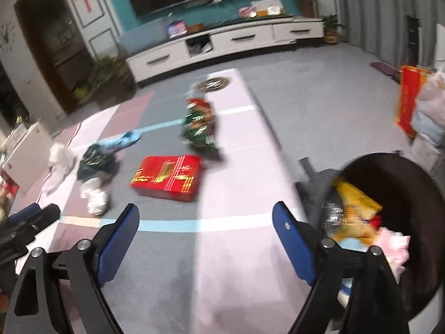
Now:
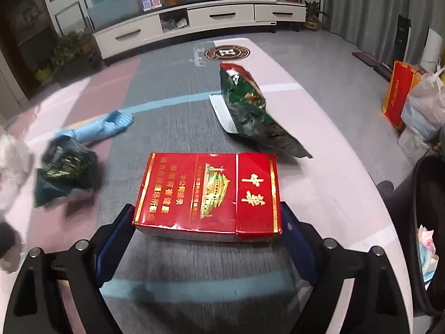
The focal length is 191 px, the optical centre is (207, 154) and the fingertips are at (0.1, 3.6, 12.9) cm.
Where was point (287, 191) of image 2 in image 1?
[209, 177]
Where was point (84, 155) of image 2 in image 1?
[107, 155]
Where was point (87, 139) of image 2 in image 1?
[111, 147]
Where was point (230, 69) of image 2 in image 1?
[192, 102]
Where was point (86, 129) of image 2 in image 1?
[111, 142]
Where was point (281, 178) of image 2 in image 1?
[209, 169]
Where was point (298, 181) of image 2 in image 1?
[218, 171]
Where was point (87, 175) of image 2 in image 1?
[107, 165]
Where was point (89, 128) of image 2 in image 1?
[113, 141]
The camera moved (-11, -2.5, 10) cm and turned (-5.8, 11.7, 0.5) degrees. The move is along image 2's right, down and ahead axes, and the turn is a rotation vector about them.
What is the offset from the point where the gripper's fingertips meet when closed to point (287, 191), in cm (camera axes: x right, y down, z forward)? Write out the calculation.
Same point in image 1: (209, 177)
Lens distortion: small
Without the rotation = (209, 177) rotated by (5.8, -11.7, -0.5) degrees = (170, 158)
Shift in x = 170 − 287 = -117 px
Pixels from centre = 170 − 207 = -37 px
Depth = (focal length × move right − pixels from centre × move ahead) ÷ shift = (191 × (-11) − (-37) × 10) ÷ (-117) = (-2101 − (-370)) ÷ (-117) = -1731 ÷ (-117) = 14.8 cm
Right of the camera ≈ 6.7 cm
Down from the camera ≈ 3.2 cm
Offset = (right, down, depth) − fingertips = (6.7, 3.2, 14.8) − (0.1, 3.6, 12.9) = (6.6, -0.4, 1.9) cm
Would closing now pinch that exact spot? no
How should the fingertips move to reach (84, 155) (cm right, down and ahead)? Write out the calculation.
Same point in image 1: (107, 155)
Lens distortion: too large to triangulate
Depth by eye ≈ 15.1 cm
Right of the camera ≈ -11.4 cm
Down from the camera ≈ 0.1 cm
Offset = (right, down, depth) − fingertips = (-11.4, 0.1, 15.1) − (0.1, 3.6, 12.9) = (-11.5, -3.5, 2.2) cm
Would closing now pinch that exact spot? no
